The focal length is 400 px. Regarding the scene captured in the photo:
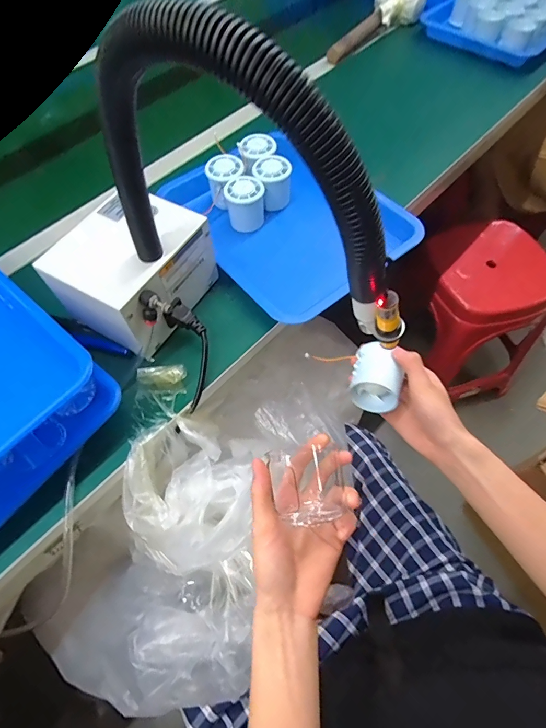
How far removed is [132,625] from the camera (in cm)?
44.5

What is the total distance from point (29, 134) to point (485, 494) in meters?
1.381

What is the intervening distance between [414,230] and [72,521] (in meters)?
0.553

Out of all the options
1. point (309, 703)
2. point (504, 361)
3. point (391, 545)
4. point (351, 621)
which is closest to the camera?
point (309, 703)

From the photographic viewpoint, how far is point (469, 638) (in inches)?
14.06

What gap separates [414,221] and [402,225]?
1.6cm

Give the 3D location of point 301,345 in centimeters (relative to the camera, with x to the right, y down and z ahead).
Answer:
(4.8, -3.0, 66.7)

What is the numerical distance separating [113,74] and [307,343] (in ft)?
1.509

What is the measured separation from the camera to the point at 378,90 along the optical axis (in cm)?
109.9

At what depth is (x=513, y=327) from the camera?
92.2cm

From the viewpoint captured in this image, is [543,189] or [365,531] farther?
[543,189]

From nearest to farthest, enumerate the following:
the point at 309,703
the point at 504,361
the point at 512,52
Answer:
the point at 309,703
the point at 512,52
the point at 504,361

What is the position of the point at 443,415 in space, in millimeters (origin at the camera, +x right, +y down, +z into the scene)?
(168, 51, 388)

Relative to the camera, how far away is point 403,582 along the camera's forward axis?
19.99 inches

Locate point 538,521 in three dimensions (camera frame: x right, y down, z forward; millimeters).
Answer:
(240, 143, 354)

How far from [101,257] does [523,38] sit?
36.42 inches

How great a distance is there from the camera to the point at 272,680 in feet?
0.921

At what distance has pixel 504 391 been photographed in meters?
1.231

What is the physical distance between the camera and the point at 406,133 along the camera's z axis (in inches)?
47.09

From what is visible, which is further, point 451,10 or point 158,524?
point 451,10

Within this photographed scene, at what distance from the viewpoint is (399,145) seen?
1239mm

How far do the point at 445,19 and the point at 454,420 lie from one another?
968 millimetres

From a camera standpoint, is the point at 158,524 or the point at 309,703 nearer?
the point at 309,703
